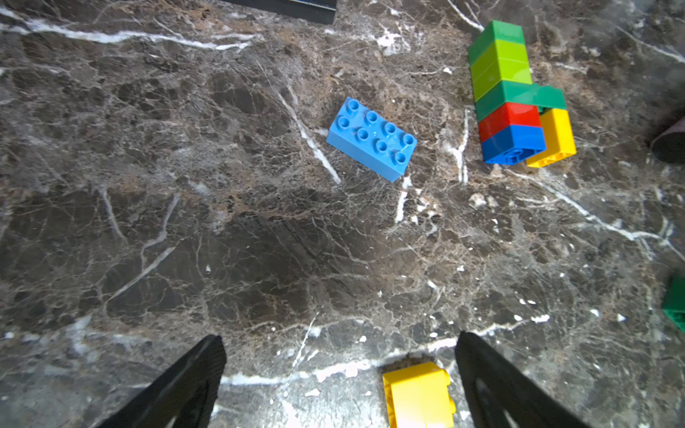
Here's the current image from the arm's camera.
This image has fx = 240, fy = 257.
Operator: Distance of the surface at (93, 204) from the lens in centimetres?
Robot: Approximately 15.4 cm.
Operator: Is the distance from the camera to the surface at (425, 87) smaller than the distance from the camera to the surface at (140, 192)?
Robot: No.
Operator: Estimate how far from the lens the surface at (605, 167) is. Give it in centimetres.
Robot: Approximately 24.8 cm.
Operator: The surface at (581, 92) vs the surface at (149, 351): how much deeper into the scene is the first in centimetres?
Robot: Approximately 12.1 cm.
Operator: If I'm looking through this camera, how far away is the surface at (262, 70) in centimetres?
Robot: Approximately 19.7 cm.
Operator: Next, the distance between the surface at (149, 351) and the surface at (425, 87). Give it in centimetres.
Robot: Approximately 28.2 cm.
